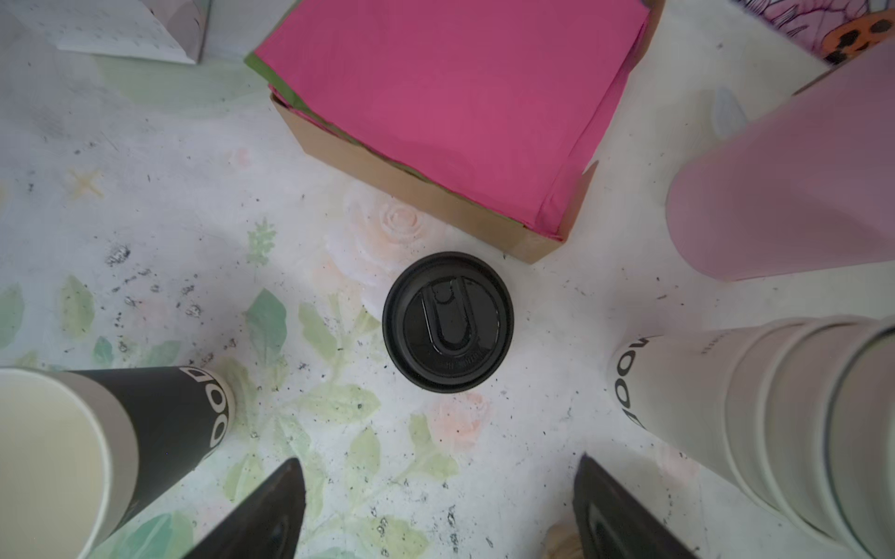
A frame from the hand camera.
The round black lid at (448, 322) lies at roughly 8 in from the camera.
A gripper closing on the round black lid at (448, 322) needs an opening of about 3 in.
